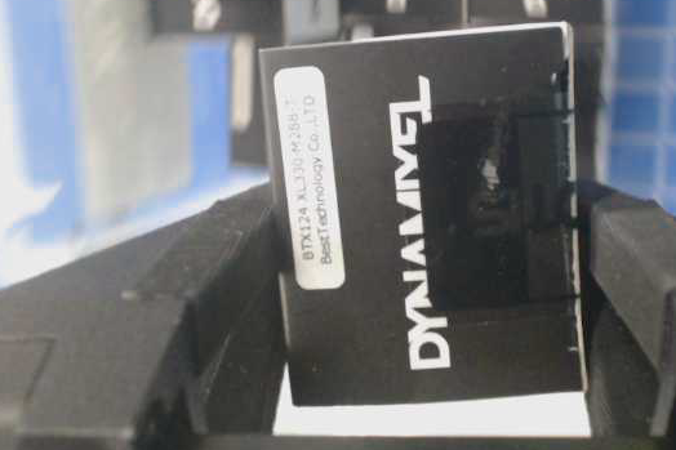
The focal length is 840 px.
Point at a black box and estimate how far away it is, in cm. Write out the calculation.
Pixel: (423, 147)
Endpoints: (415, 35), (444, 398)
Size in the image = sqrt((444 - 415)**2 + (398 - 35)**2) = 364 px
Real size ~ 5.8 cm
Distance from the camera = focal length * real size / size in the image = 840 * 5.8 / 364 = 13.4 cm
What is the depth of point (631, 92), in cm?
33.9
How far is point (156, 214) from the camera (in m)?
0.293
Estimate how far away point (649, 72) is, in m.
0.335
